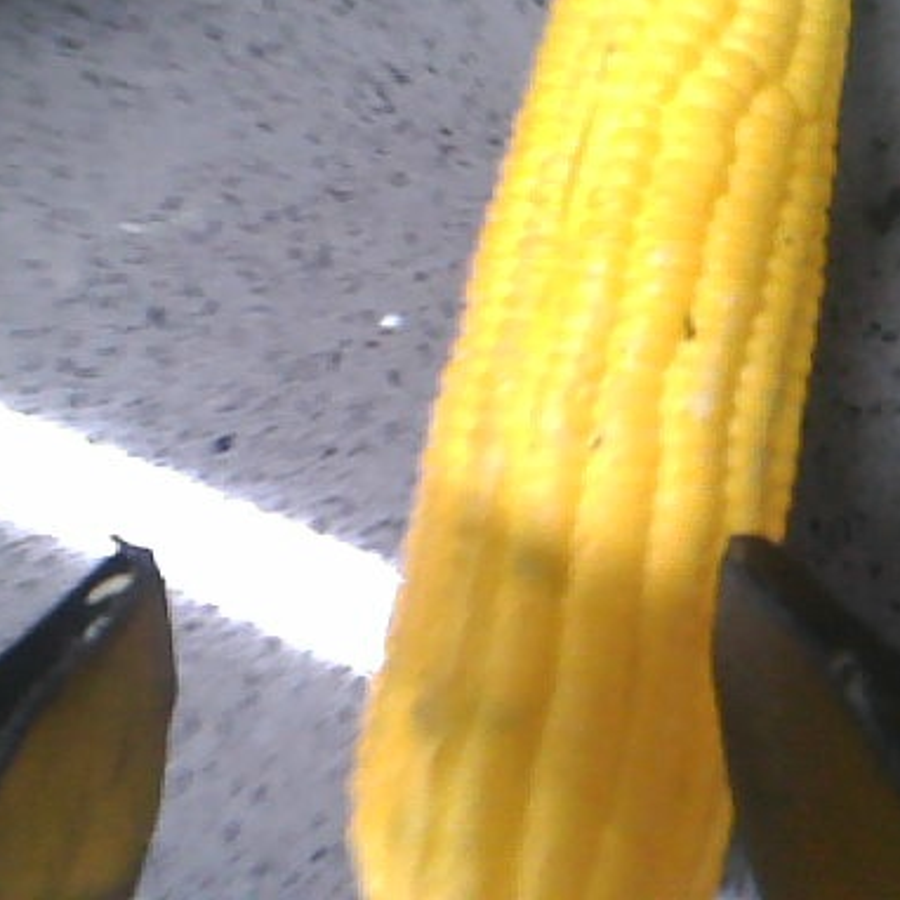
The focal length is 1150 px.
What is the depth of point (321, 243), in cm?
21.2
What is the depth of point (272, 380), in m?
0.210
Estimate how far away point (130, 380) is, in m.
0.215
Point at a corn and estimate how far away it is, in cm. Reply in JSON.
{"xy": [639, 385], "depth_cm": 15.3}
